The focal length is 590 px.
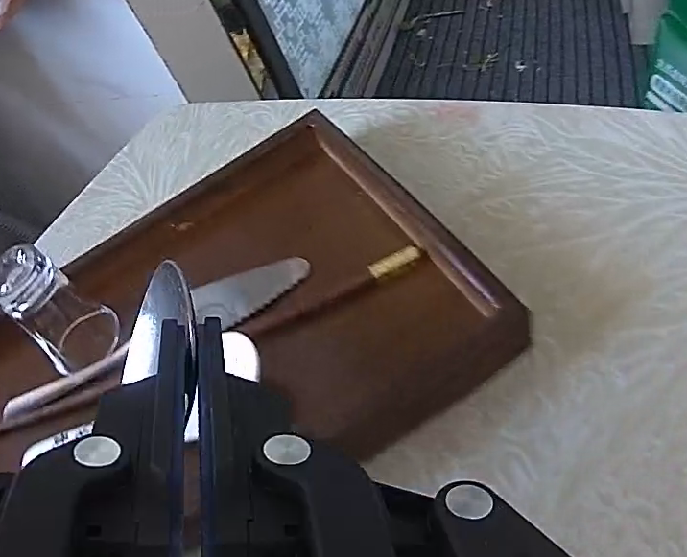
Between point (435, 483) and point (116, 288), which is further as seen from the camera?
point (116, 288)

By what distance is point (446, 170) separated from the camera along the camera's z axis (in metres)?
0.302

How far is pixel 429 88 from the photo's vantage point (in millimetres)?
1223

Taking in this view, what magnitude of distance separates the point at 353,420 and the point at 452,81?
113.9 centimetres

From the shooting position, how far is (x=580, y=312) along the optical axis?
0.764ft

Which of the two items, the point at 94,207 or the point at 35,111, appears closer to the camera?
the point at 94,207

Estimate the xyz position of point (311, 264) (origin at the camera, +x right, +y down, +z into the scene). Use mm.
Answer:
(-15, -7, 278)

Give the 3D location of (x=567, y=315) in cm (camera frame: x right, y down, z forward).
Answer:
(9.4, 1.8, 23.4)

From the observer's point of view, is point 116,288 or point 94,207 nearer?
point 116,288

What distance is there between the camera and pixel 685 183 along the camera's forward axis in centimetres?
24.8

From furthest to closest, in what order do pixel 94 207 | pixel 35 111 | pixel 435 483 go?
pixel 35 111
pixel 94 207
pixel 435 483

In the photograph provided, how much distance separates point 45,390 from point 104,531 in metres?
0.228

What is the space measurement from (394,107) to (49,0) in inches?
20.30

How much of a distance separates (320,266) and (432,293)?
2.25 inches

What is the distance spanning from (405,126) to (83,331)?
211 mm

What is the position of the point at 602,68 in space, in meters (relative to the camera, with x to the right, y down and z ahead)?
(0.566, -0.401, 1.100)

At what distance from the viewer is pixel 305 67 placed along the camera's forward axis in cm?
104.1

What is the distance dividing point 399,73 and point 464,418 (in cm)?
117.9

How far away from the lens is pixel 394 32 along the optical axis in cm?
136.3

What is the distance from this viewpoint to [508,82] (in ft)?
3.816

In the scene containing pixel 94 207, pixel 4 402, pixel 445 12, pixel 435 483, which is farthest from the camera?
pixel 445 12

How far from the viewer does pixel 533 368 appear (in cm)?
22.6

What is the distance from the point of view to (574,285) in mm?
241
